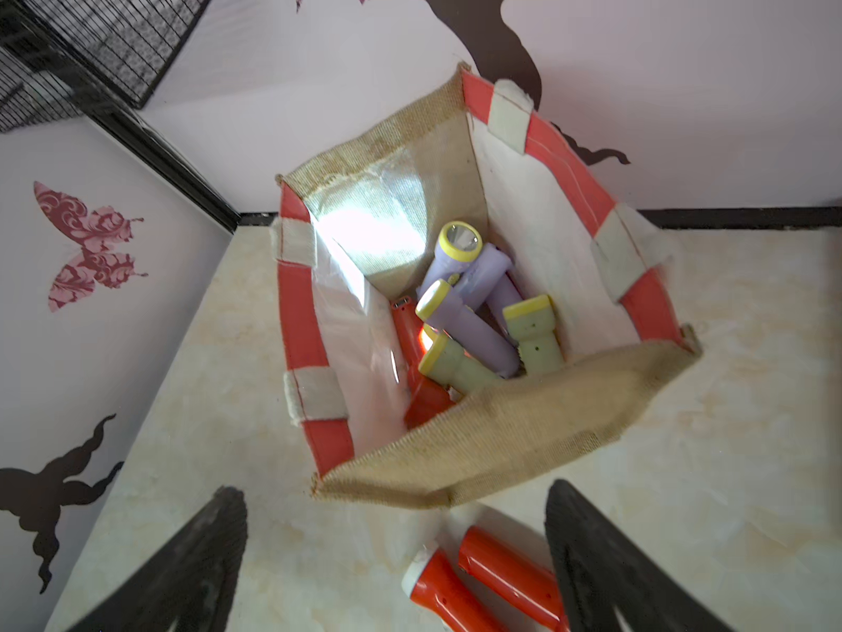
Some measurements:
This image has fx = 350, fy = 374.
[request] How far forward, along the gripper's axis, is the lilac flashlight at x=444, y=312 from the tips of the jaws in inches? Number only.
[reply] 10.3
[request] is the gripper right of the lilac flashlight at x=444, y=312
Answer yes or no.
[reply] No
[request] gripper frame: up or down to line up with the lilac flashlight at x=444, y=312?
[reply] down
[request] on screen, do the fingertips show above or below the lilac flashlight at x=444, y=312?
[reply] Below
